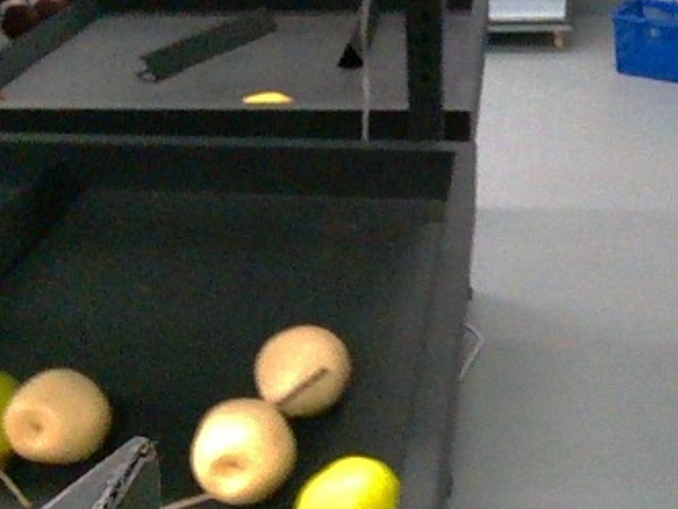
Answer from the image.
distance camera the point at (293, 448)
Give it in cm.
67.5 cm

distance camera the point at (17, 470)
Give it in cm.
73.0 cm

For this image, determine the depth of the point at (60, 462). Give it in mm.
709 mm

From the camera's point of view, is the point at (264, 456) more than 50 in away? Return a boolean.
false

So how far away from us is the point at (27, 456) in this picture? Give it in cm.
70.7 cm

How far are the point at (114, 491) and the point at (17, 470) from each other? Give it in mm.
708 mm

